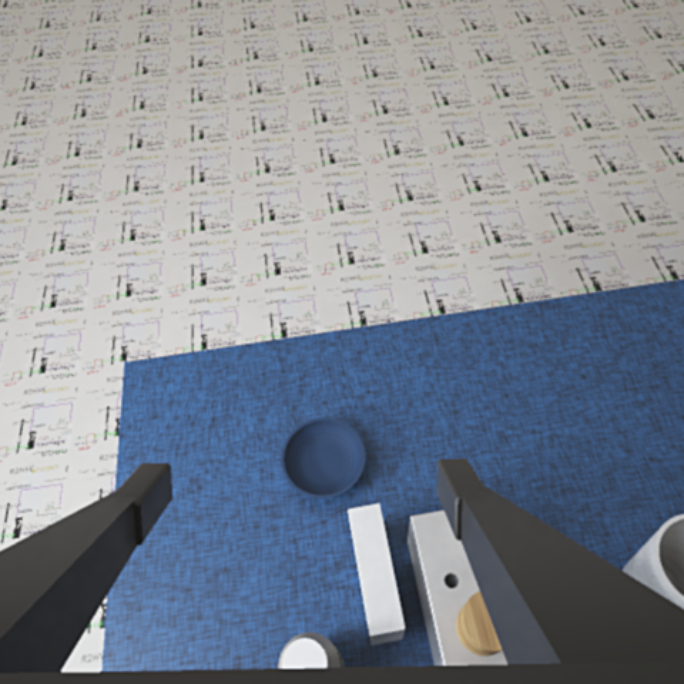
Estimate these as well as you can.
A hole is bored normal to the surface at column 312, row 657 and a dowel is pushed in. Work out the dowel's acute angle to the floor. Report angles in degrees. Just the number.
90
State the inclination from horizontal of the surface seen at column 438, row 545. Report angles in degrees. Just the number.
0
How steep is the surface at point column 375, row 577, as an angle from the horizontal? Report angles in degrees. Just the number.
0
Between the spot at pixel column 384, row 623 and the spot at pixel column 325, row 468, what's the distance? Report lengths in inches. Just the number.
6.7
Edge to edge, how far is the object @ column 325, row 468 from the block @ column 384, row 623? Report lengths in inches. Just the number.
1.3
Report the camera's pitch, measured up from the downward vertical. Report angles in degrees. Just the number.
32
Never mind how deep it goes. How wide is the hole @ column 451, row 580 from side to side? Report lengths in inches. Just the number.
0.4
